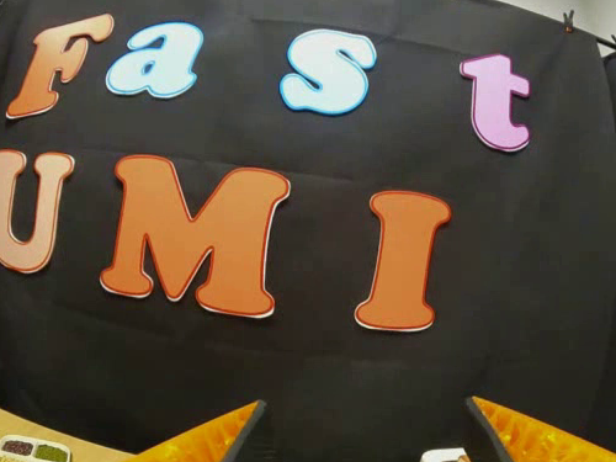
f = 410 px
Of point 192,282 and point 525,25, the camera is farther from point 525,25.
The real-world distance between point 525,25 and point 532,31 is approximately 3.0 centimeters.
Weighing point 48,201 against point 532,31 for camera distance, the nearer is point 48,201.
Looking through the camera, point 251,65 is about 80.3 centimeters away.
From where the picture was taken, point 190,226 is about 76.2 centimeters away.
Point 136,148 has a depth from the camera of 77.4 centimeters.
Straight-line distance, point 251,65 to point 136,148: 32.0 centimeters.
